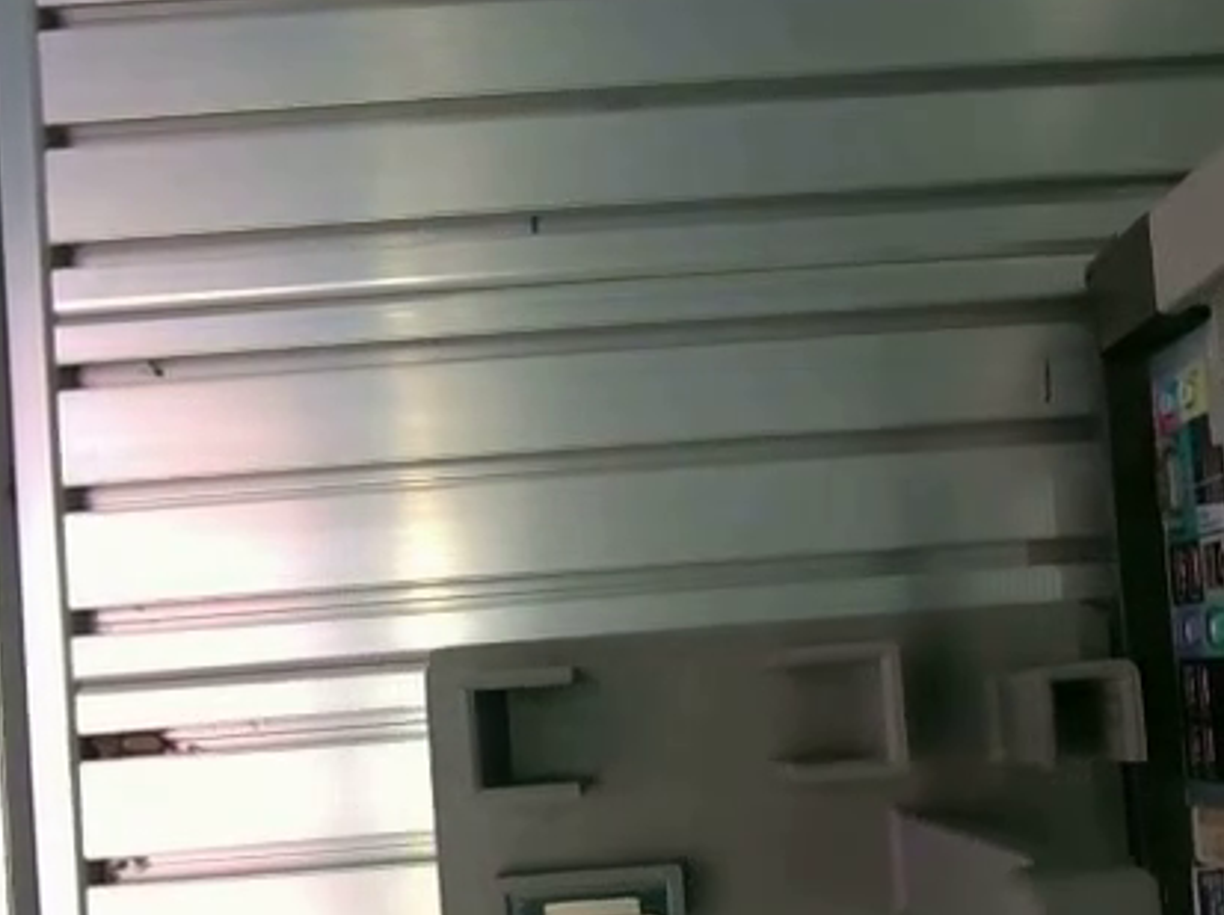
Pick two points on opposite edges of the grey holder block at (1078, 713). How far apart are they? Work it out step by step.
True span ≈ 4.5 cm
Endpoints: (991, 716), (1142, 711)
Span in pixels = √((1142 − 991)² + (716 − 711)²) = 151 px
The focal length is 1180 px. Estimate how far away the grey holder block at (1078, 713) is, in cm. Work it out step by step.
Distance = focal length × true span ÷ span in pixels = 1180 × 4.5 ÷ 151 = 35.2 cm
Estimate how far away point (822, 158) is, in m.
0.379
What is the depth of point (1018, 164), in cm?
38.0
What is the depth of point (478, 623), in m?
0.372
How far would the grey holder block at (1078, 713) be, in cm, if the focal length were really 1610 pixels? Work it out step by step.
Distance = focal length × true span ÷ span in pixels = 1610 × 4.5 ÷ 151 = 48.0 cm
